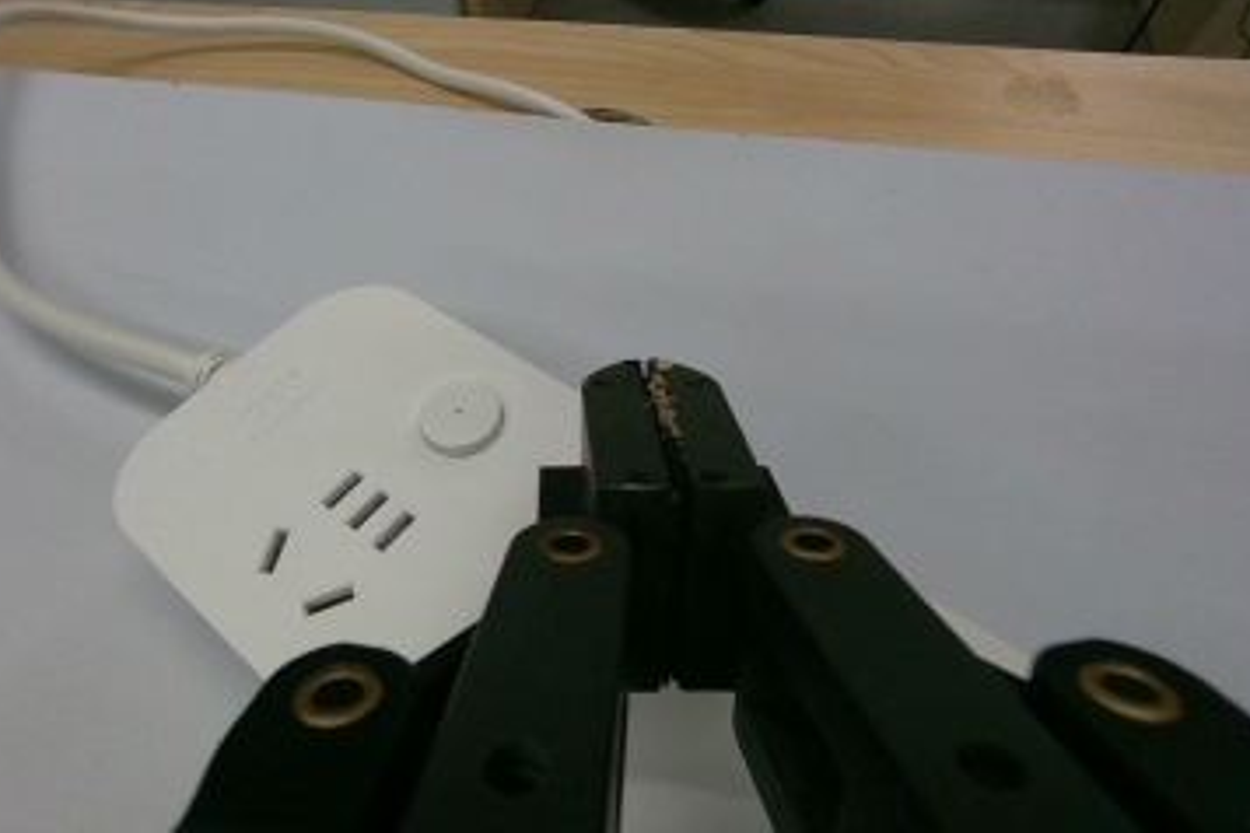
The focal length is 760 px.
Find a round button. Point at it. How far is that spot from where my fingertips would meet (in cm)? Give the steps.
Where the fingertips would meet: pixel (633, 457), depth ≈ 11.2 cm
Round button: pixel (456, 414), depth ≈ 13.1 cm
Ahead = object depth - fingertip depth = 13.1 - 11.2 = 1.9 cm
Right of the fingertips ≈ -2.9 cm
Down from the fingertips ≈ -0.6 cm
Distance = sqrt(ahead^2 + right^2 + down^2) = sqrt(1.9^2 + (-2.9)^2 + (-0.6)^2) = 3.5 cm
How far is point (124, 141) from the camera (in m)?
0.255
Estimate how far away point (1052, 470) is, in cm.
15.3
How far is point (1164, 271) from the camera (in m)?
0.184
